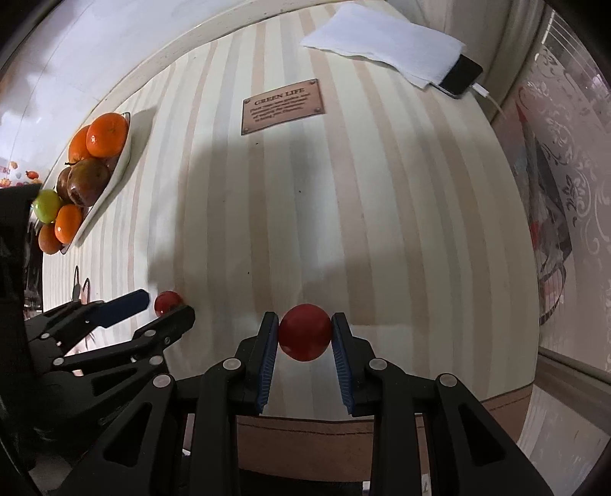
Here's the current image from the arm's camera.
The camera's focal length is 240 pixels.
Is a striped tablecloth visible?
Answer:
Yes.
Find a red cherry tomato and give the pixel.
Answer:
(304, 332)
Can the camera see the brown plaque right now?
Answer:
Yes.
